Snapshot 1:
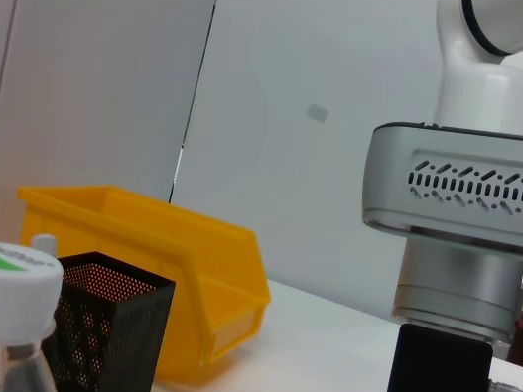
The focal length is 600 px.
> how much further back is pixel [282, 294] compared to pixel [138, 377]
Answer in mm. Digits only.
447
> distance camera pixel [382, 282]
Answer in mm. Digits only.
887
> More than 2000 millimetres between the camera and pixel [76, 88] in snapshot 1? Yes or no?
No.
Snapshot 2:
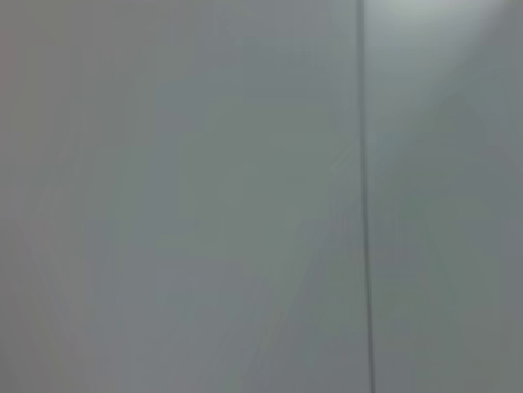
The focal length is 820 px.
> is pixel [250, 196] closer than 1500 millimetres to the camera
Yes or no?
Yes.
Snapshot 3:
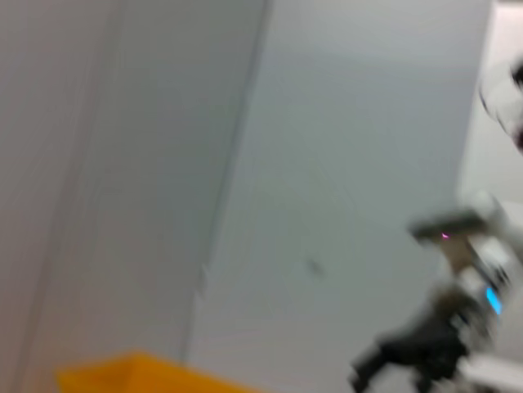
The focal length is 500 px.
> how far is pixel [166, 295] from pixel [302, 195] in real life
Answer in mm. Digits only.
265
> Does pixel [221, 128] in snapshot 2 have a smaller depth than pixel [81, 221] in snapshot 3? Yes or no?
No.
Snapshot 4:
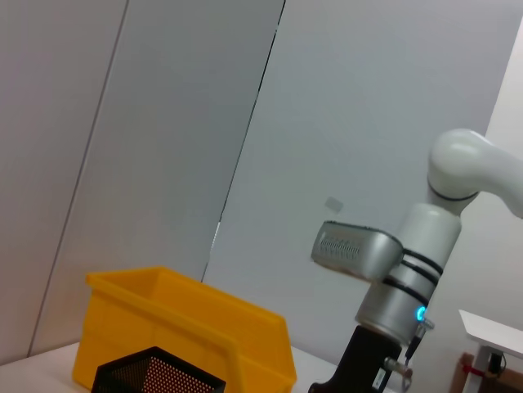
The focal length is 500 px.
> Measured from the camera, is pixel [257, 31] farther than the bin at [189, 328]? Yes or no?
Yes.
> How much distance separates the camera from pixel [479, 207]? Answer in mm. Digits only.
2535
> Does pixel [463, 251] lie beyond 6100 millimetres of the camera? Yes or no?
No.
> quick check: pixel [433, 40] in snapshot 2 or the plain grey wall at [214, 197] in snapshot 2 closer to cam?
plain grey wall at [214, 197] in snapshot 2
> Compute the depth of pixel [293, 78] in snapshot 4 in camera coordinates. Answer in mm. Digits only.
883
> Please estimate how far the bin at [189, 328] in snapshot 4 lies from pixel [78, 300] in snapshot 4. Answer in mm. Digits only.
209
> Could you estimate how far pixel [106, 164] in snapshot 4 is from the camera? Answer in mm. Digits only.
585
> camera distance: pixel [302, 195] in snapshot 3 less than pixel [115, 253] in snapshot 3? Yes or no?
No.
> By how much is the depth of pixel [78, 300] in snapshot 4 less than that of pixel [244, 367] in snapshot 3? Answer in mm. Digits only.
177
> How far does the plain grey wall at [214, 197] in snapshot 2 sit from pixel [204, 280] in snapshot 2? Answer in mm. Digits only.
63
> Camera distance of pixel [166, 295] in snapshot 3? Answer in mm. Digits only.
720
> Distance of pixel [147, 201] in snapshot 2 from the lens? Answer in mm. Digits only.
564
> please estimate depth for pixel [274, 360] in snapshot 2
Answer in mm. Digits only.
602
